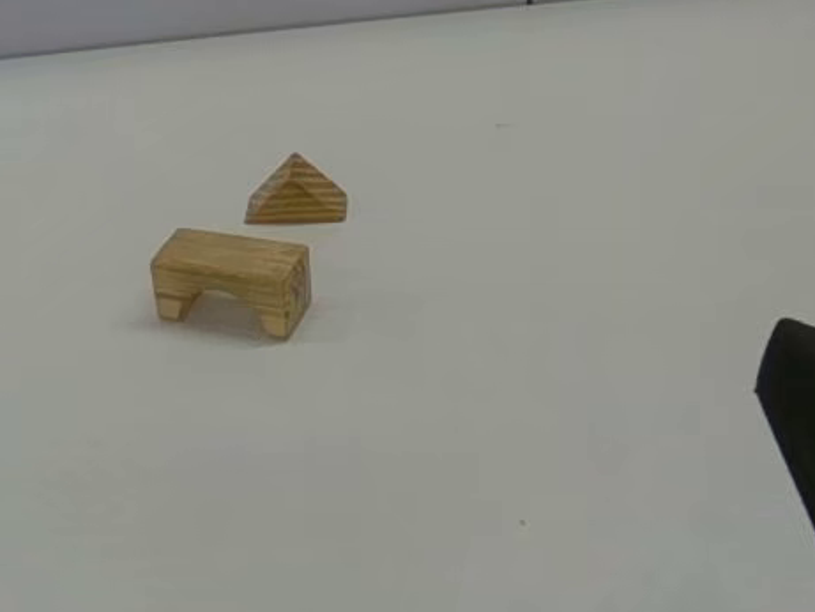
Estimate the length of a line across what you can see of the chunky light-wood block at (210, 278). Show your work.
Real size ≈ 6.7 cm
Endpoints: (153, 270), (310, 294)
Size in pixels = √((310 - 153)² + (294 - 270)²) = 159 px
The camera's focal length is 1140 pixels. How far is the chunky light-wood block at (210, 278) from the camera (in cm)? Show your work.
Depth = focal length × real size / size in pixels = 1140 × 6.7 / 159 = 48.0 cm
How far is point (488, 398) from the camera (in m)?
0.44
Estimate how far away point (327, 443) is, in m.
0.43
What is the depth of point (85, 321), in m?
0.50
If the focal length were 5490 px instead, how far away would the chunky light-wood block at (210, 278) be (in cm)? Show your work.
Depth = focal length × real size / size in pixels = 5490 × 6.7 / 159 = 231.3 cm
